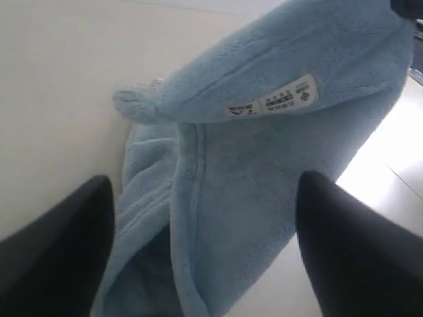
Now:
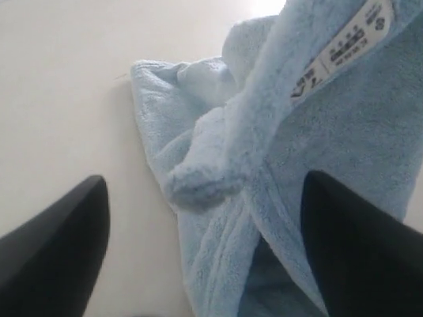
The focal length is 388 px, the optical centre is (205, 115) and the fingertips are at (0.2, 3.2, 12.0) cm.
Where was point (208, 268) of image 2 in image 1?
[125, 222]
